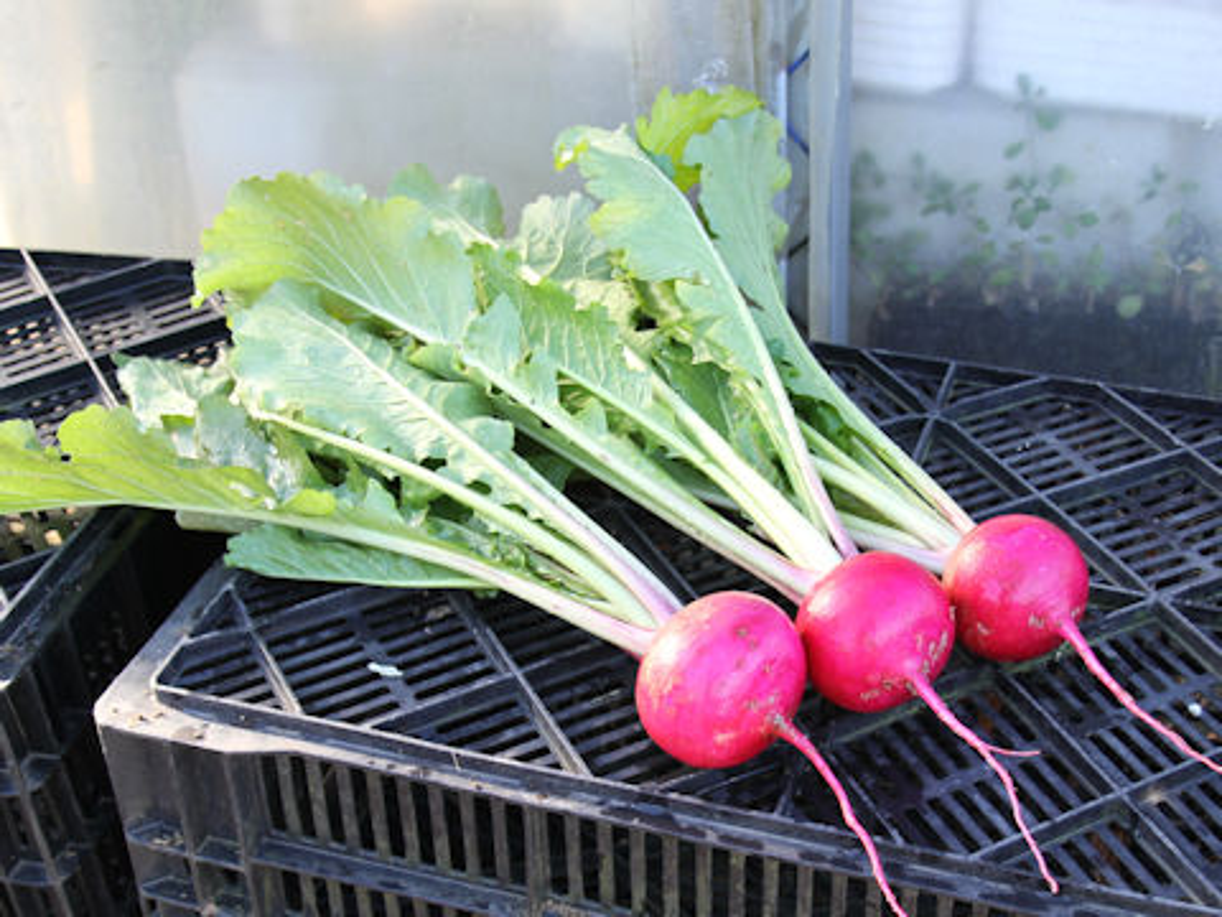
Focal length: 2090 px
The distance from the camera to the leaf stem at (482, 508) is 93.8 cm.
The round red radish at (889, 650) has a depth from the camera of 84.0 cm.
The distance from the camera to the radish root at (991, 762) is 80.4 cm.
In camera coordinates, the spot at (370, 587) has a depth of 96.2 cm.
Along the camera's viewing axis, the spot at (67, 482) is 91.9 cm out.
